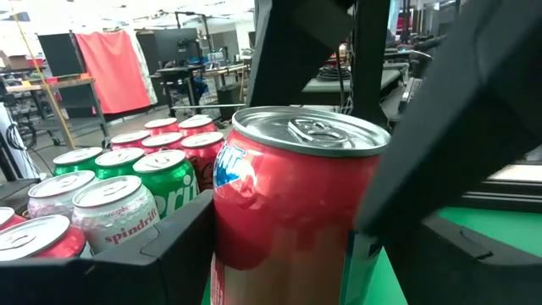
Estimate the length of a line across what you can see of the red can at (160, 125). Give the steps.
Real size ≈ 5.1 cm
Endpoints: (146, 128), (177, 123)
Size in the image = √((177 - 146)² + (128 - 123)²) = 31 px
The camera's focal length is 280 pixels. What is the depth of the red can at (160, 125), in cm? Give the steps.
Distance from the camera = focal length · real size / size in the image = 280 · 5.1 / 31 = 46.1 cm
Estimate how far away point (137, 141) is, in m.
0.384
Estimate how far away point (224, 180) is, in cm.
8.5
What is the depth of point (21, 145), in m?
2.612
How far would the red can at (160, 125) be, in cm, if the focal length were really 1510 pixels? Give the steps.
Distance from the camera = focal length · real size / size in the image = 1510 · 5.1 / 31 = 248.4 cm
